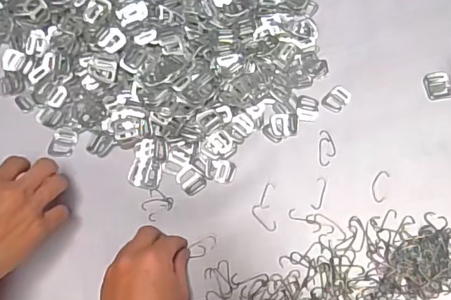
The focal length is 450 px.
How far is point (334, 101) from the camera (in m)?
0.547
